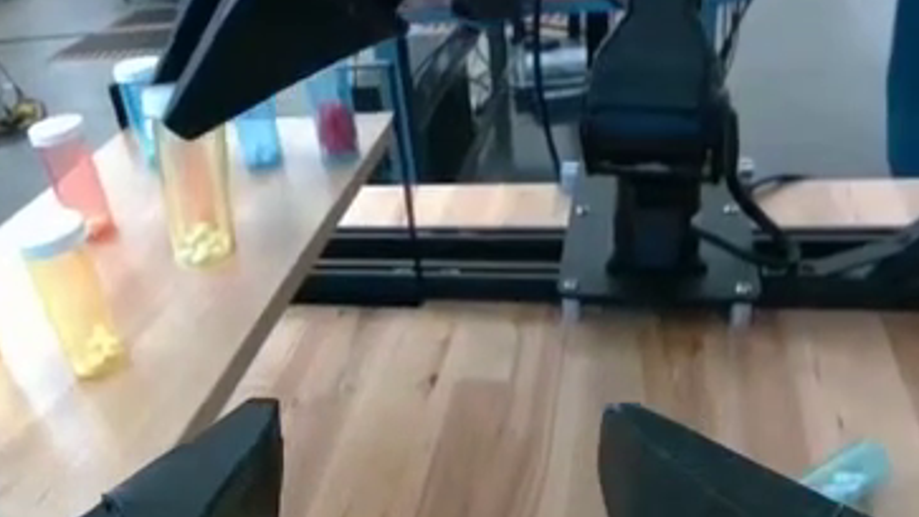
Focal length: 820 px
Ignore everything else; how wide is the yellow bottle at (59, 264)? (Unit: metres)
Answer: approximately 0.023 metres
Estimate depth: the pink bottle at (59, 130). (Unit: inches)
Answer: approximately 15.6 inches
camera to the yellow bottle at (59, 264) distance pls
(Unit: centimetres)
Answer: approximately 29.2 centimetres
